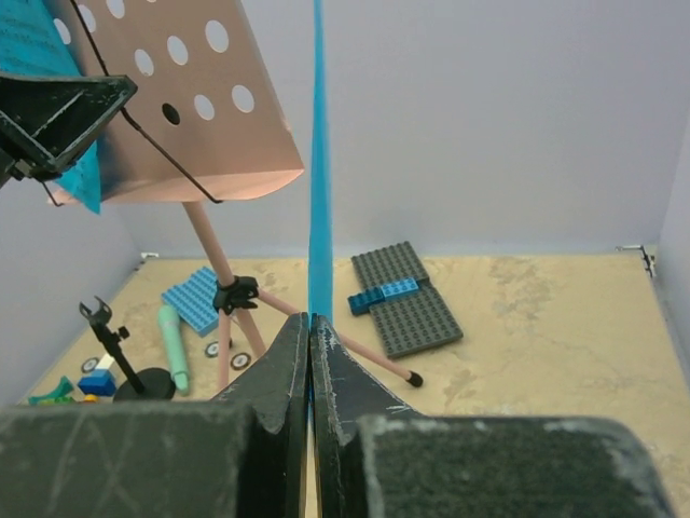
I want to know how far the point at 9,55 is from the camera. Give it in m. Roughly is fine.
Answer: 0.42 m.
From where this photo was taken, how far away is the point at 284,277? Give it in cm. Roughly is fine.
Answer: 101 cm.
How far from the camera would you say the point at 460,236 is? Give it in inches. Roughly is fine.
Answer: 38 in.
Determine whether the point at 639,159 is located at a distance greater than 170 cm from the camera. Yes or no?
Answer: No.
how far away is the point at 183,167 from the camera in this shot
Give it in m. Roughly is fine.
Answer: 0.41 m.
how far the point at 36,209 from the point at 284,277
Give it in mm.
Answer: 561 mm.
